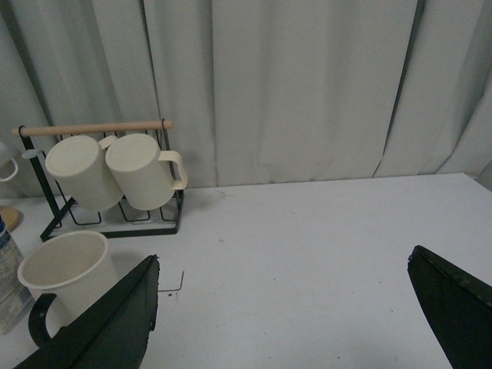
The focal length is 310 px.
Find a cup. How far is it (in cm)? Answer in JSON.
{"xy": [137, 163], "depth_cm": 42.1}
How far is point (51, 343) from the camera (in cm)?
6.4
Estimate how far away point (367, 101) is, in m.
0.545
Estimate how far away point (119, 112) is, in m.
0.528
